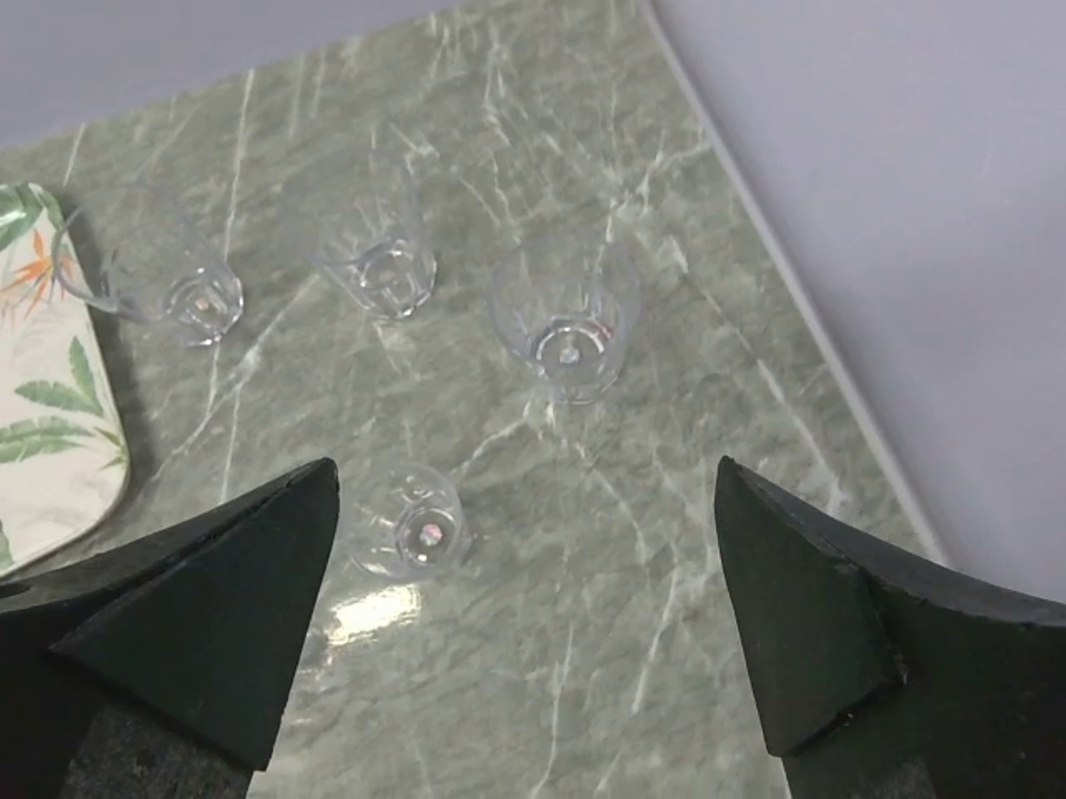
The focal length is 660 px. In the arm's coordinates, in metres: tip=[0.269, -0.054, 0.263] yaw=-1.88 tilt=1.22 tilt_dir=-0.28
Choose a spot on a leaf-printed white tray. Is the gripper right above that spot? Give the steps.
Leaf-printed white tray: pixel (64, 456)
Where the gripper would land: (583, 573)
Gap right in the picture ≈ -0.351 m
Gap up in the picture ≈ 0.078 m
Picture right, in the arm's axes = (cos(yaw), sin(yaw)) = (cos(-1.88), sin(-1.88)) = (-0.304, -0.953)
Picture up, in the arm's axes = (-sin(yaw), cos(yaw)) = (0.953, -0.304)
Move = gap right × picture right + gap up × picture up = -0.351 × (-0.304, -0.953) + 0.078 × (0.953, -0.304) = (0.181, 0.311) m
New position = tip + move = (0.269, -0.054) + (0.181, 0.311) = (0.450, 0.257) m
Length of the move = √(0.181² + 0.311²) = 0.360 m
Lined up (within 0.02 m)? 0.360 ≥ 0.02, so no
